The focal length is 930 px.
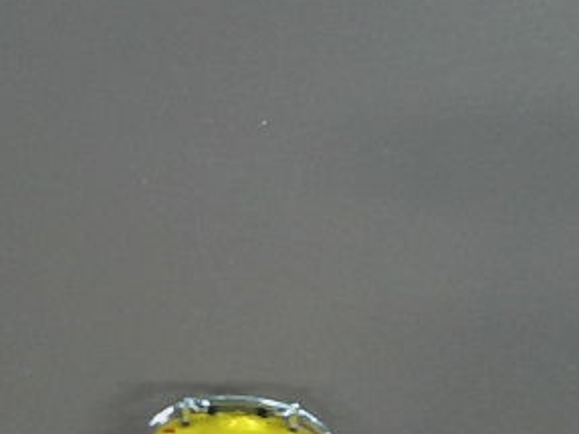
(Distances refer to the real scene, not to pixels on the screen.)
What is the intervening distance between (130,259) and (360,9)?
0.352 feet

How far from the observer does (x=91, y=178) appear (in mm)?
247

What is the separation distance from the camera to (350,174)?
0.857ft

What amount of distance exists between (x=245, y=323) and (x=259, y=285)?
0.037ft

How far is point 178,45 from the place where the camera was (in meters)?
0.269

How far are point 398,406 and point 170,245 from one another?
0.070 meters

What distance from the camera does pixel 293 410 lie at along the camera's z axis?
22.8 cm

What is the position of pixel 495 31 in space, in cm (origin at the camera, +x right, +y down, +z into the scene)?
(6.2, -5.7, 29.0)

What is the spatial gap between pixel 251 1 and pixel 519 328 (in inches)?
4.74

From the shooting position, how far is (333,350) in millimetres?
240

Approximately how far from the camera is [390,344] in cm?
24.4

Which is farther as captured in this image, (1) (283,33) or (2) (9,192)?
(1) (283,33)

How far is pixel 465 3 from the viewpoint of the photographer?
0.958 ft

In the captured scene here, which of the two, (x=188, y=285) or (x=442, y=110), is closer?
(x=188, y=285)

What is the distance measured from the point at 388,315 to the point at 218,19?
3.94 inches

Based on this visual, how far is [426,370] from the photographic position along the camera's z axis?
0.795ft

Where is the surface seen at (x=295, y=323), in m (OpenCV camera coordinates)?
(0.001, 0.027, 0.241)

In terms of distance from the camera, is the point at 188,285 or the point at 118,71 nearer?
the point at 188,285

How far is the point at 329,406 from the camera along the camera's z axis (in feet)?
0.769

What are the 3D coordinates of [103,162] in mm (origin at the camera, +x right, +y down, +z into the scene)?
(-51, -15, 250)

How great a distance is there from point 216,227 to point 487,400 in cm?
8.0
